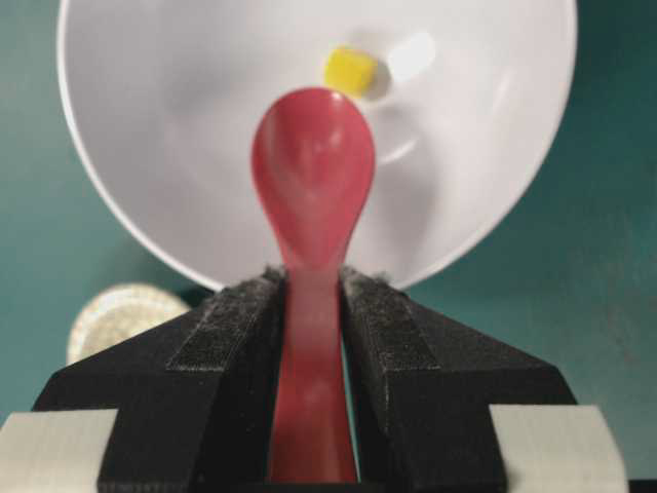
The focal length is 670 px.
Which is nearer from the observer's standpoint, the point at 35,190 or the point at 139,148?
the point at 139,148

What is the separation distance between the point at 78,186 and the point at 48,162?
0.056 ft

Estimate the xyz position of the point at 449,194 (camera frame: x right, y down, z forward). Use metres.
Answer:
(0.040, -0.020, 0.212)

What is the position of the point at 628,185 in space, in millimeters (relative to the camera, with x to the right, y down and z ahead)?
(105, -24, 230)

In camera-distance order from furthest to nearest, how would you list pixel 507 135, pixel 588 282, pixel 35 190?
1. pixel 35 190
2. pixel 588 282
3. pixel 507 135

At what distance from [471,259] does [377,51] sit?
8.2cm

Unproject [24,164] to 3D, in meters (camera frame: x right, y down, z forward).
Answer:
(-0.131, -0.040, 0.291)

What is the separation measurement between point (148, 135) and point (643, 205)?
0.17 m

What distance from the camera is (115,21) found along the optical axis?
216 millimetres

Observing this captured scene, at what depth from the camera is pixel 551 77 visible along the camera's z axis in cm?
18.5

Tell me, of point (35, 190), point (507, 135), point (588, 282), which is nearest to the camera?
point (507, 135)

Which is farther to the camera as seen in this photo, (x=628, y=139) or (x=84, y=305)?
(x=84, y=305)

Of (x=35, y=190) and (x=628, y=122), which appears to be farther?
(x=35, y=190)

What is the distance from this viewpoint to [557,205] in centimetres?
23.6

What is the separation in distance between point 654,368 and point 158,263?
19.3 cm

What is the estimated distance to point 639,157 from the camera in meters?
0.23

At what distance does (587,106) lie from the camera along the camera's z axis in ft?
0.75

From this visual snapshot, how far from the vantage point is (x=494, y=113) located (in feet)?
0.68

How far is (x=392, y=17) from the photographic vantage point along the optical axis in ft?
0.75

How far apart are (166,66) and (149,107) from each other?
0.056 feet

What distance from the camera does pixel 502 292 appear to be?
245mm

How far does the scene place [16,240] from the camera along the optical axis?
0.30 metres

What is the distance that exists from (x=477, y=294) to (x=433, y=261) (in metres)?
0.07
